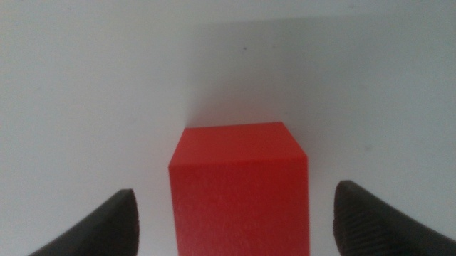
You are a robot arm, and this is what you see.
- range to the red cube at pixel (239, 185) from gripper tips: 1.5 centimetres.
